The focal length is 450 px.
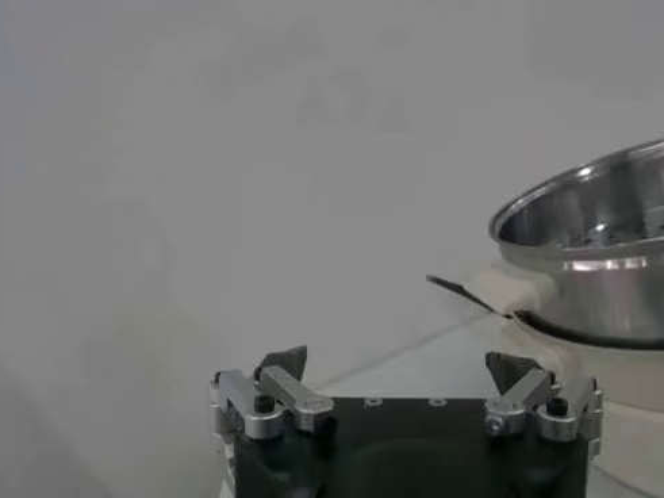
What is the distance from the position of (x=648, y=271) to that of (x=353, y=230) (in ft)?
1.505

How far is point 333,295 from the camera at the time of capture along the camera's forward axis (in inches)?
27.05

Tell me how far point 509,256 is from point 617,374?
0.113 meters

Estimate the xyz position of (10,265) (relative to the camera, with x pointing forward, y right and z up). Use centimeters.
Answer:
(64.7, -43.7, -2.4)

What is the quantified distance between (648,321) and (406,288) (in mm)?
444

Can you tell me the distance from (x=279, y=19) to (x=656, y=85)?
0.617 m

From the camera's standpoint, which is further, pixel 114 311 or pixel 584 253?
pixel 114 311

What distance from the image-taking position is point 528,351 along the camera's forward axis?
0.340 meters

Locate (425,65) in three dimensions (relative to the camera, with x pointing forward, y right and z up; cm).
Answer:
(65.8, 14.0, 27.3)

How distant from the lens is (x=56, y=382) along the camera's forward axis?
2.168ft

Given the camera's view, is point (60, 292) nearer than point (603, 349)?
No

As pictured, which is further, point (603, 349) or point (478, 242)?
point (478, 242)

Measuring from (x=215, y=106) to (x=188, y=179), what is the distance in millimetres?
110

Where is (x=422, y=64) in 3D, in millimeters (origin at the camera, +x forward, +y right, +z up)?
(657, 136, 274)

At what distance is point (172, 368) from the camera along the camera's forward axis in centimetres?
67.1

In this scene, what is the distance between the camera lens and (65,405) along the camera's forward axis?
2.180 feet

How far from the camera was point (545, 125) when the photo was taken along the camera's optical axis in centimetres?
68.2

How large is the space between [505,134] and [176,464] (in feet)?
2.339

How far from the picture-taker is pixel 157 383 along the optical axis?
671 millimetres

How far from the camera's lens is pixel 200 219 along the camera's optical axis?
26.08 inches

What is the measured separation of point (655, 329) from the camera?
0.255 m
